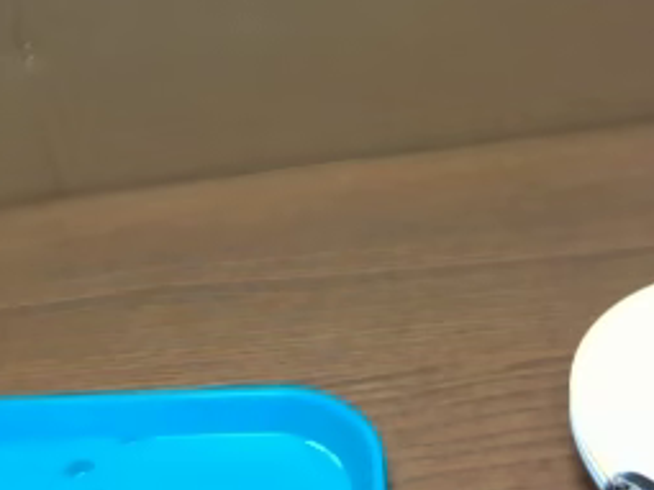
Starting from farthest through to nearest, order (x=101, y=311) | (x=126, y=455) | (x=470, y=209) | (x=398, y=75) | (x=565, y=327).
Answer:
(x=398, y=75)
(x=470, y=209)
(x=101, y=311)
(x=565, y=327)
(x=126, y=455)

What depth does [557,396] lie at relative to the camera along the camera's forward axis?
0.39m

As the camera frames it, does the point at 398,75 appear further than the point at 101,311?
Yes

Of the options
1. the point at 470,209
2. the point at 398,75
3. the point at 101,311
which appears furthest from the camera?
the point at 398,75

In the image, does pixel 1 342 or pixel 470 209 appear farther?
pixel 470 209

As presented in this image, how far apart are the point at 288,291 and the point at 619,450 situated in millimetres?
205

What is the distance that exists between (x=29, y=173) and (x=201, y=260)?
0.20 m

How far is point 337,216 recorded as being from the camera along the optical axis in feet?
1.84

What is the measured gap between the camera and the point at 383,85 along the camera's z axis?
61.6 centimetres

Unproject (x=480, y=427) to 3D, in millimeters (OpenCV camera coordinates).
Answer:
(63, 77, 373)

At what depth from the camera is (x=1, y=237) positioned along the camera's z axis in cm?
58.8

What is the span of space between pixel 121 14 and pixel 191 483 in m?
0.35

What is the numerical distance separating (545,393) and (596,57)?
1.039 feet

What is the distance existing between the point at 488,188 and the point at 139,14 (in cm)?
26.7

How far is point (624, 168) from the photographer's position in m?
0.57

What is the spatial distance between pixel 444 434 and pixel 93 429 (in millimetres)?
159

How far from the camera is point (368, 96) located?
62.0 cm

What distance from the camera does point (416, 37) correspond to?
1.968ft

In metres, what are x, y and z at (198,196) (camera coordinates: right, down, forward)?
(-0.097, -0.037, 0.614)

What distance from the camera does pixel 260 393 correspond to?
1.240 ft

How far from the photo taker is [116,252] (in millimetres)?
548

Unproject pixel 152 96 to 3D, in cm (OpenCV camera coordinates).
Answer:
(-13.0, -11.1, 60.5)

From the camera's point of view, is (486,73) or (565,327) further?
(486,73)
